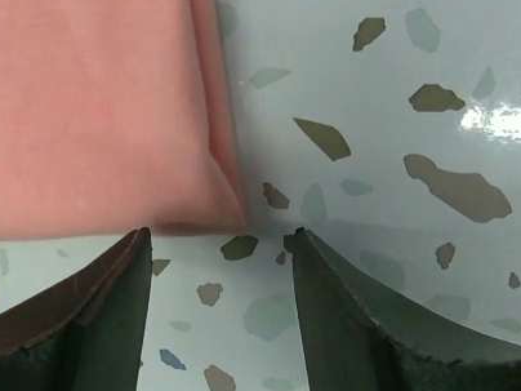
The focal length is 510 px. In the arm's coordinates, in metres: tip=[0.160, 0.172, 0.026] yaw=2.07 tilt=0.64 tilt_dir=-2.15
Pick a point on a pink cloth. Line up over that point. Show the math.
Pink cloth: at (13, 74)
Spot straight below the gripper: (231, 230)
Error right in the picture ≈ -0.073 m
Error up in the picture ≈ 0.046 m
Picture right, in the arm's axes = (cos(yaw), sin(yaw)) = (cos(2.07), sin(2.07)) = (-0.479, 0.878)
Picture up, in the arm's axes = (-sin(yaw), cos(yaw)) = (-0.878, -0.479)
Move = error right · picture right + error up · picture up = -0.073 · (-0.479, 0.878) + 0.046 · (-0.878, -0.479) = (-0.005, -0.086) m
Goal = tip + move = (0.160, 0.172) + (-0.005, -0.086) = (0.155, 0.086) m
Length of the move = √((-0.005)² + (-0.086)²) = 0.086 m
Lined up already (within 0.02 m)? 0.086 ≥ 0.02, so no
